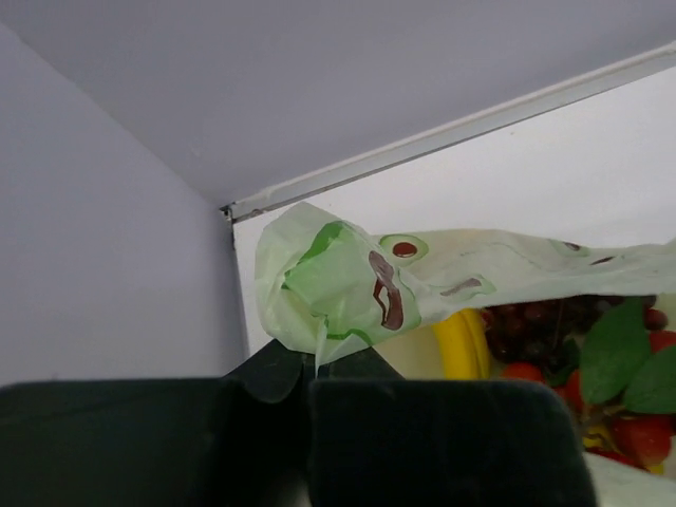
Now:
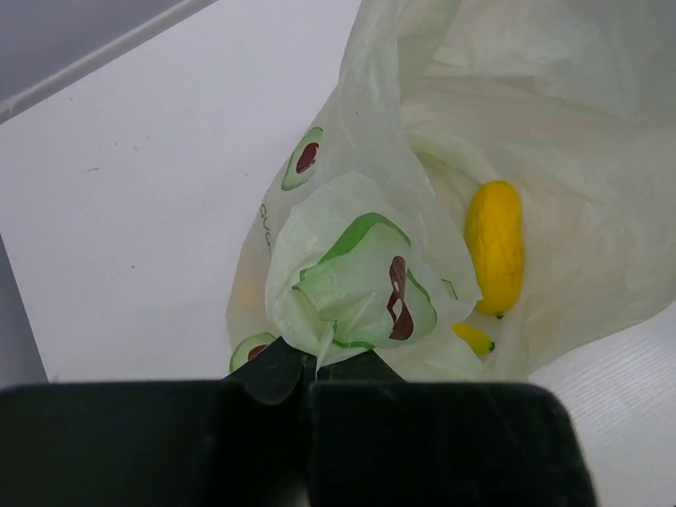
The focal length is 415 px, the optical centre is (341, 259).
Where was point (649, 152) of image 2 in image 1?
out of view
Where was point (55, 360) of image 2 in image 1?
hidden
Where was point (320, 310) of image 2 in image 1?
moved
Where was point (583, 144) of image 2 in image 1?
out of view
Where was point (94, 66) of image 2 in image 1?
[354, 174]
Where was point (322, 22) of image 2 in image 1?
[616, 183]
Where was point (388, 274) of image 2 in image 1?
moved
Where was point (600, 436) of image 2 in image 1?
out of view
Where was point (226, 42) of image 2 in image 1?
[499, 182]
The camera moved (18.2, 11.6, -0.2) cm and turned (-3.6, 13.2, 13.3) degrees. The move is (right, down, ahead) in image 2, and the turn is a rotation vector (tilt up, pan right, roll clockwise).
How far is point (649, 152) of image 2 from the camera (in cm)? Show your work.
In image 1: out of view, so can't triangulate
Estimated depth ≈ 27.6 cm
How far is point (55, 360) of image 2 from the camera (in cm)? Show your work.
In image 1: hidden, so can't triangulate
Estimated depth ≈ 41.9 cm
